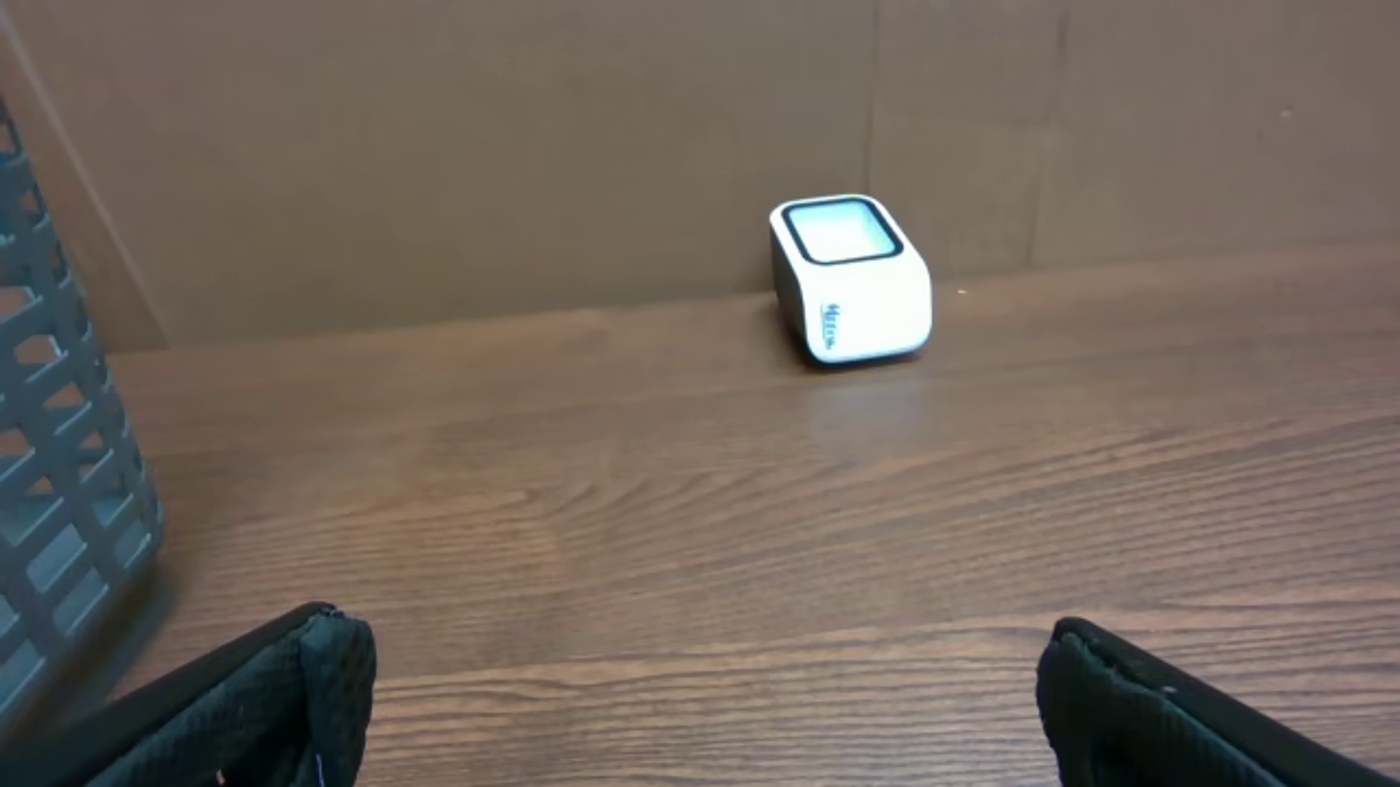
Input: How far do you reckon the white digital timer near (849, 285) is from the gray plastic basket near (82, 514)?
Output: 0.410 metres
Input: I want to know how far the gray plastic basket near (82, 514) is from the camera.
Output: 0.278 metres
